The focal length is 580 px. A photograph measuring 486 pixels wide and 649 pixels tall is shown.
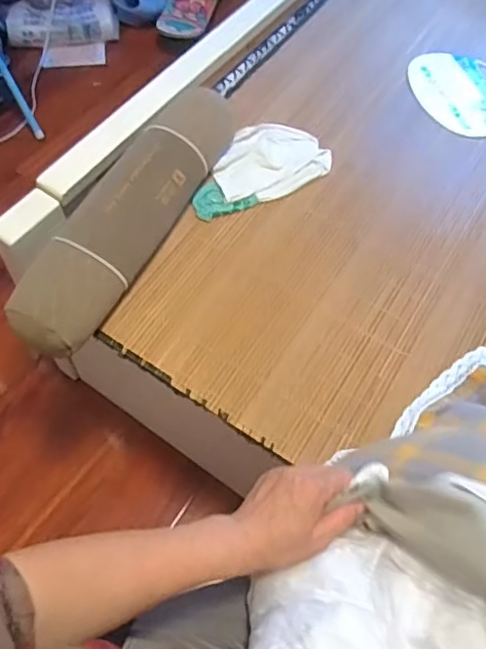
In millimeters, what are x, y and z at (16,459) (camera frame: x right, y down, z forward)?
(-439, 260, 1116)

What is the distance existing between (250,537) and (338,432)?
0.938 ft

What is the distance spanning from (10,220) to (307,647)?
65.1cm

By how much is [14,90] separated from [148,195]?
0.867m

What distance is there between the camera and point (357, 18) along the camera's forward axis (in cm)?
117.2

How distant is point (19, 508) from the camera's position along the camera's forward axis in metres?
1.080

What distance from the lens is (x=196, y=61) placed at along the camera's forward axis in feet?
3.163

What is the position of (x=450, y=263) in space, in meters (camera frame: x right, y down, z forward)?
(0.318, -0.094, 0.886)

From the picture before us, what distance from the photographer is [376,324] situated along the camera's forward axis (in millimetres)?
827

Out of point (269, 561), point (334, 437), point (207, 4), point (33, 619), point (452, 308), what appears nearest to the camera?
point (33, 619)

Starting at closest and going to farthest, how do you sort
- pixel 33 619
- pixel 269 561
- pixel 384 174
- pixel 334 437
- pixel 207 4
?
pixel 33 619, pixel 269 561, pixel 334 437, pixel 384 174, pixel 207 4

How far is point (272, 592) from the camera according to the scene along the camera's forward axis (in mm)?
494

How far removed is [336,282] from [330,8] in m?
0.671

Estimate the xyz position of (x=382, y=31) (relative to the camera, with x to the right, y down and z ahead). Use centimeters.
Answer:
(28.4, -59.8, 116.2)

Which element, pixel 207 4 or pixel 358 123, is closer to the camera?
pixel 358 123

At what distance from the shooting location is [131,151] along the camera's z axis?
0.849m

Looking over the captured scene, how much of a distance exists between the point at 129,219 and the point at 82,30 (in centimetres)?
111.7

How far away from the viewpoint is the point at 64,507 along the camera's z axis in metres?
1.086

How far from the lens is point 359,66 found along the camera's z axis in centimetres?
110.1

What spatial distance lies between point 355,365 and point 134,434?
1.726ft

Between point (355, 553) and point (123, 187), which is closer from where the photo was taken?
point (355, 553)

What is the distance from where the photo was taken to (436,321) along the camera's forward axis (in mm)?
835

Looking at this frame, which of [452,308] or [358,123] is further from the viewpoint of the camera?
[358,123]
